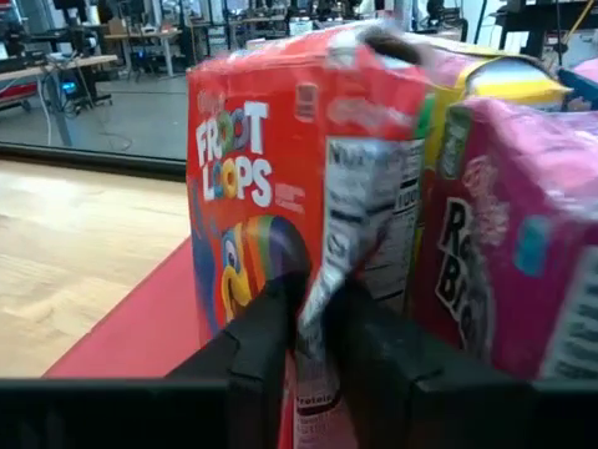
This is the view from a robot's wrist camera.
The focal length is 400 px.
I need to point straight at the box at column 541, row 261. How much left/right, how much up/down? right by 3.8 centimeters; up by 2.5 centimeters
